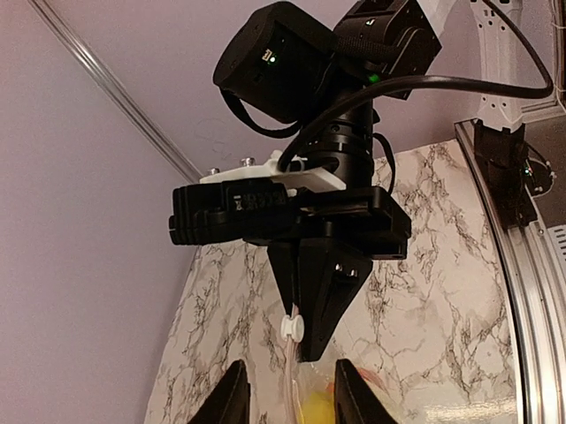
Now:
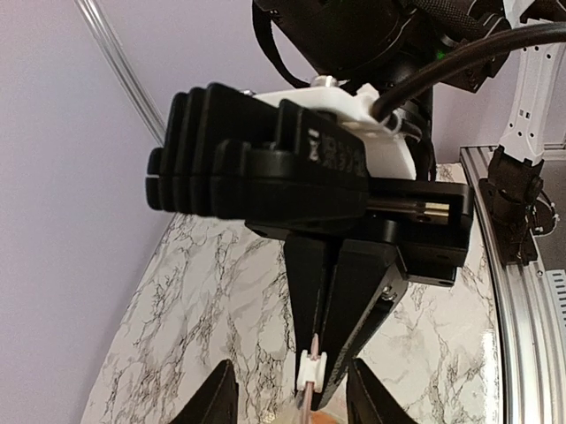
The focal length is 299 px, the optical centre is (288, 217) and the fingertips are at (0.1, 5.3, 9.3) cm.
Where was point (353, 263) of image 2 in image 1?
[308, 254]
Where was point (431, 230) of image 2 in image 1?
[368, 220]
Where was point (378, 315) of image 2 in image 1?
[347, 288]
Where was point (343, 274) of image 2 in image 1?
[303, 262]
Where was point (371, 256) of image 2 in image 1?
[317, 247]
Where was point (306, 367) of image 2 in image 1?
[286, 325]
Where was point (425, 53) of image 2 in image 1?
[359, 77]
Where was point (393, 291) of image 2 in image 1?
[348, 269]
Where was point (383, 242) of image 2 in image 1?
[324, 237]
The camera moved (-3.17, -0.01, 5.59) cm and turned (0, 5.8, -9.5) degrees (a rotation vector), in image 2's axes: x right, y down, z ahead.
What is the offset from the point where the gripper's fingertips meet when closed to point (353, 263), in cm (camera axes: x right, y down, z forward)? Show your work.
In image 1: (308, 254)
Lens distortion: small
Without the rotation = (308, 254) rotated by (0, -5.8, 9.5) degrees = (271, 254)
Parallax in x = 271 - 353 = -82 px
Pixels from centre = 271 - 288 = -17 px
Depth = (focal length * move right - pixels from centre * move ahead) / parallax = (299 * (-3.17) - (-17) * 5.59) / (-82) = (-947.83 - (-95.03)) / (-82) = -852.8 / (-82) = 10.4 cm
Right of the camera = (x - centre x) * depth / focal length = (353 - 288) * 10.4 / 299 = 2.3 cm
Down from the camera = (y - centre y) * depth / focal length = (263 - 217) * 10.4 / 299 = 1.6 cm
From the fingertips = (right, down, depth) - fingertips = (2.3, 1.6, 10.4) - (0.1, 5.3, 9.3) = (2.2, -3.7, 1.1) cm
Would closing now pinch that exact spot? no
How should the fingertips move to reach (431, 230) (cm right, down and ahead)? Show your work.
In image 1: (368, 220)
Lens distortion: too large to triangulate
Depth by eye ≈ 11.1 cm
Right of the camera ≈ 5.7 cm
Down from the camera ≈ 0.5 cm
From the fingertips = (right, down, depth) - fingertips = (5.7, 0.5, 11.1) - (0.1, 5.3, 9.3) = (5.6, -4.8, 1.8) cm
Would closing now pinch that exact spot? no
